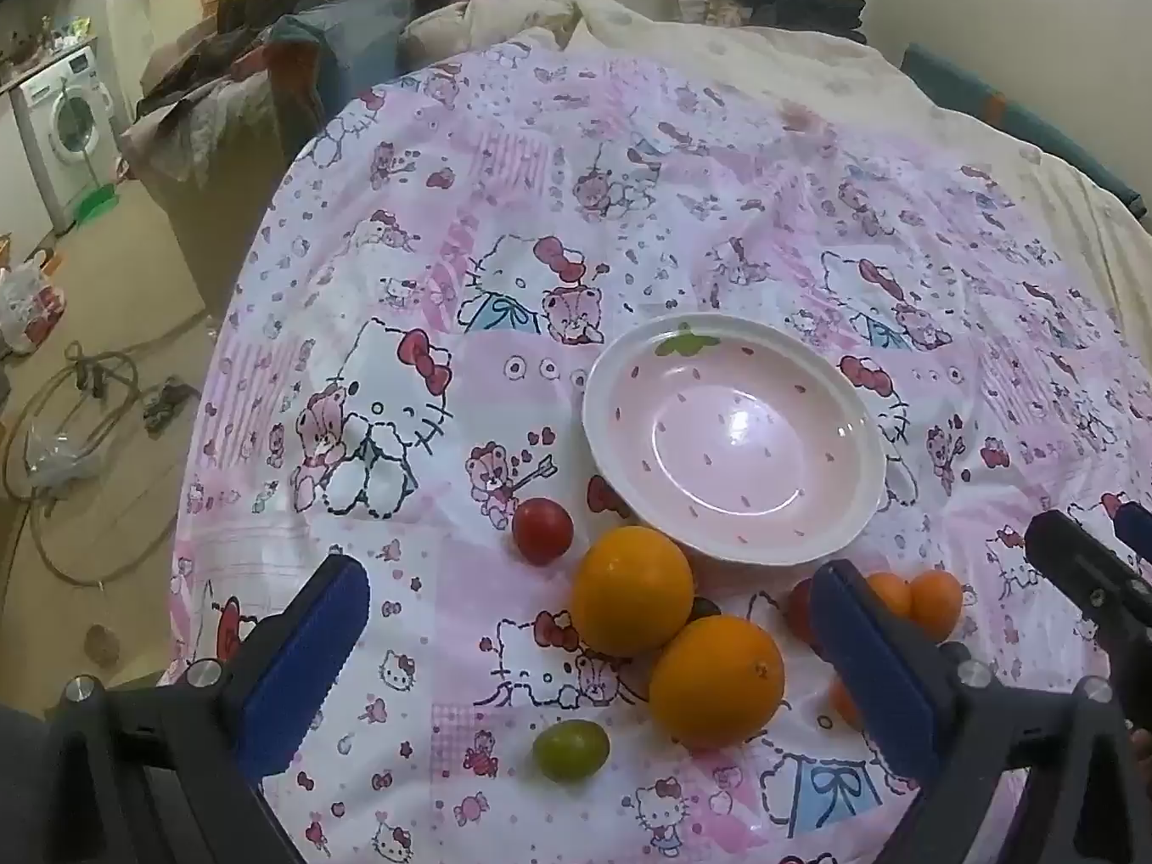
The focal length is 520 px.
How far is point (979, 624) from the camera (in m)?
0.235
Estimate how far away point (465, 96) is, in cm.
52.5
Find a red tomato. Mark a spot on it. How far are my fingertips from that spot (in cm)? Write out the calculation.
Where the fingertips would meet: at (586, 548), depth ≈ 13.1 cm
Red tomato: at (542, 532), depth ≈ 25.6 cm
Forward = object depth - fingertip depth = 25.6 - 13.1 = 12.5 cm
Right of the fingertips ≈ -2.2 cm
Down from the fingertips ≈ 2.5 cm
Straight-line distance = √(forward² + right² + down²) = √(12.5² + (-2.2)² + 2.5²) = 12.9 cm
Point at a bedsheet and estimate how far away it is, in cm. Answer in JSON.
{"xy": [670, 207], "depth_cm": 48.6}
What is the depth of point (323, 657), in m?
0.081
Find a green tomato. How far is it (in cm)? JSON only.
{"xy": [572, 751], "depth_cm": 18.2}
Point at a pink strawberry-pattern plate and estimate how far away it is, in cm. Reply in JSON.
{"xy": [831, 539], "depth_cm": 26.4}
